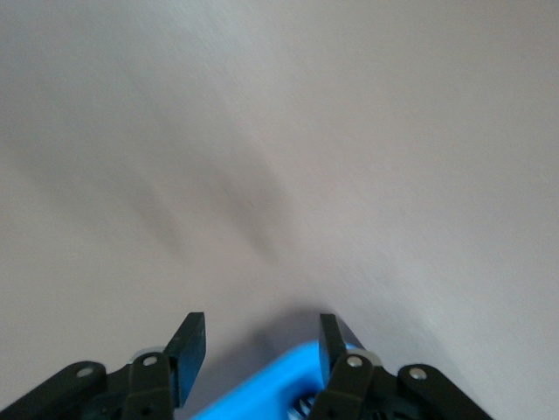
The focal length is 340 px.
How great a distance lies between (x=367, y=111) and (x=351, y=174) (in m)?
0.041

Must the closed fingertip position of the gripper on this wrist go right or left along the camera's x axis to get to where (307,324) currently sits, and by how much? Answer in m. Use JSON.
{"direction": "right", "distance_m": 0.028}

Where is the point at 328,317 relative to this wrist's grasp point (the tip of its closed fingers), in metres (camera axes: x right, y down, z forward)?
(0.031, -0.015, -0.011)

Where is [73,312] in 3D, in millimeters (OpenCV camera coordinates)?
(-146, 69, 234)

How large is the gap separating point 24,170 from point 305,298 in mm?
204

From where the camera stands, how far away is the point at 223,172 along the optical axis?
221 mm

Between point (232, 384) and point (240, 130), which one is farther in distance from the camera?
point (232, 384)

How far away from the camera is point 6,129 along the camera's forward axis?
0.706 ft

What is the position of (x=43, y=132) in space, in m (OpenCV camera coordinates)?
(-0.154, -0.052, 0.216)

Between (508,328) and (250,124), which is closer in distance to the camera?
(250,124)

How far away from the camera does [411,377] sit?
104 mm

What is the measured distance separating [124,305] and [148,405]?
0.549ft

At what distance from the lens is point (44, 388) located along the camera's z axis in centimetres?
9.9

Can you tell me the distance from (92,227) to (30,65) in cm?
10.7

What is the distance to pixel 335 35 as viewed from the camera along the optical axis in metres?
0.209

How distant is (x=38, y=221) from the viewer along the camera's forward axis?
0.224 metres

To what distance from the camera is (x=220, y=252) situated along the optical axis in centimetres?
22.9

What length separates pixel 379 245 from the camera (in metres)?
0.229

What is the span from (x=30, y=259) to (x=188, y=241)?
10.9cm

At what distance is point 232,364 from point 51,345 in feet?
0.422

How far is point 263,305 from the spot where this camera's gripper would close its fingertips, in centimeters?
7.1

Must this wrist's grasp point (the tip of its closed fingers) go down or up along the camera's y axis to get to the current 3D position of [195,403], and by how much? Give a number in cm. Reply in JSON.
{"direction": "down", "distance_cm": 7.7}

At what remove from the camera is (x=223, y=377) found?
0.796 feet

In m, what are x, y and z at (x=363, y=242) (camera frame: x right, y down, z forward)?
(0.055, 0.020, 0.229)

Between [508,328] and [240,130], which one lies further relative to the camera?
[508,328]
